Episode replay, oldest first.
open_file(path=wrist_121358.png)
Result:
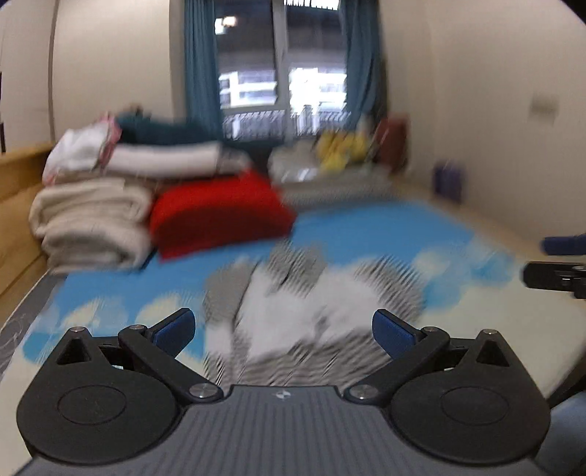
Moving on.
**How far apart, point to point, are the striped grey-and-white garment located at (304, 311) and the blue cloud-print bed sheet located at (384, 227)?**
716 mm.

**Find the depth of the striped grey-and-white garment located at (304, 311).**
733 mm.

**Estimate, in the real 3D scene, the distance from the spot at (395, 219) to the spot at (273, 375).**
1064 mm.

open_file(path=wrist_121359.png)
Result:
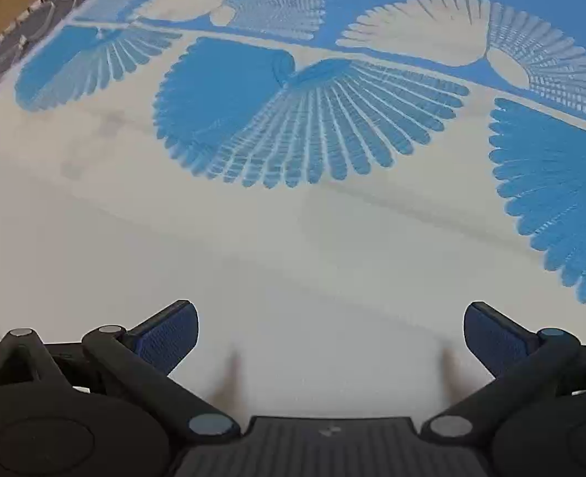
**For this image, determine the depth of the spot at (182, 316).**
131 mm.

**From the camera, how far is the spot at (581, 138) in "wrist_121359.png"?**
241 mm.

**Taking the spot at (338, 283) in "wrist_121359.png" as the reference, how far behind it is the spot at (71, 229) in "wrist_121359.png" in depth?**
58 mm.

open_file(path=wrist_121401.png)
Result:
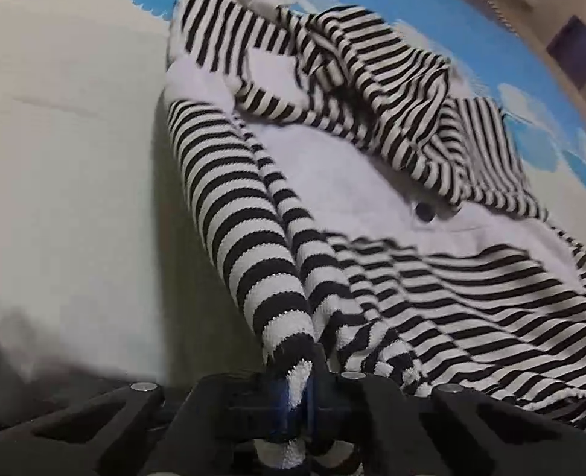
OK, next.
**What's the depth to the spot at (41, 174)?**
280 mm.

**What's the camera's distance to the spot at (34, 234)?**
255 mm.

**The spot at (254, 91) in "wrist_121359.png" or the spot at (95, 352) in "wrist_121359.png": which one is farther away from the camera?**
The spot at (254, 91) in "wrist_121359.png".

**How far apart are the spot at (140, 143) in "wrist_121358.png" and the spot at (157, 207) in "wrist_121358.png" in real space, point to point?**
335 mm.

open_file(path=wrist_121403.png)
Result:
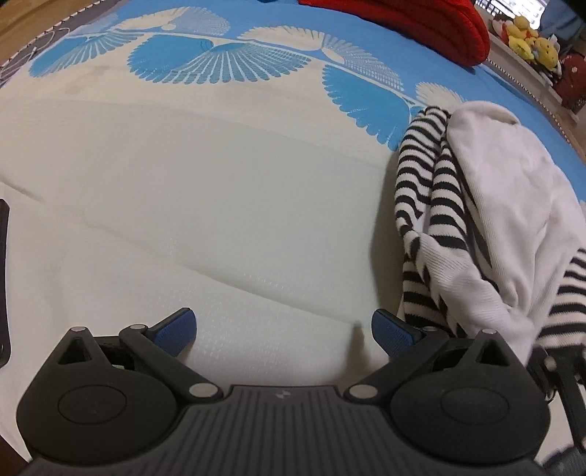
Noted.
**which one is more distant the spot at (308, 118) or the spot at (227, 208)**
The spot at (308, 118).

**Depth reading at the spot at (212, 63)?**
283 mm.

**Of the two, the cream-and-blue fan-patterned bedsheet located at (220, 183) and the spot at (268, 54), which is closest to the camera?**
The cream-and-blue fan-patterned bedsheet located at (220, 183).

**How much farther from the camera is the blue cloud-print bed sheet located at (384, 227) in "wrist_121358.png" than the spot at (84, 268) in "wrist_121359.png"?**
977 mm.

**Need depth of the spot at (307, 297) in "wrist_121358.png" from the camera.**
793 mm.

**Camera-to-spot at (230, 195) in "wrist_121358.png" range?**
1058 mm.

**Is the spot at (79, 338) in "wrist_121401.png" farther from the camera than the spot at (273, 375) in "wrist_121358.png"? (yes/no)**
No.

